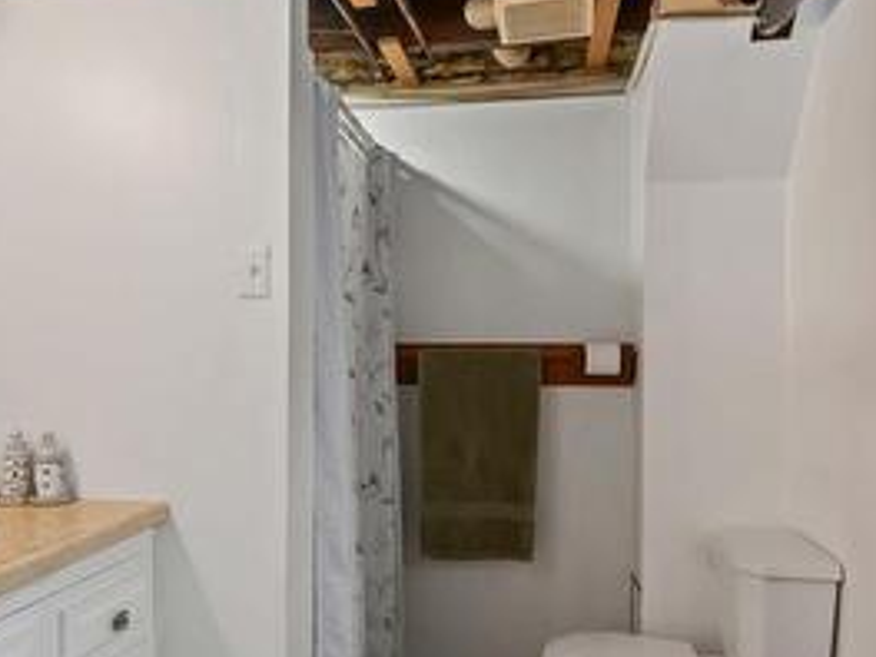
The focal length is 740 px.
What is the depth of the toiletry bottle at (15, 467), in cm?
165.2
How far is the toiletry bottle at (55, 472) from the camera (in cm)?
164.6
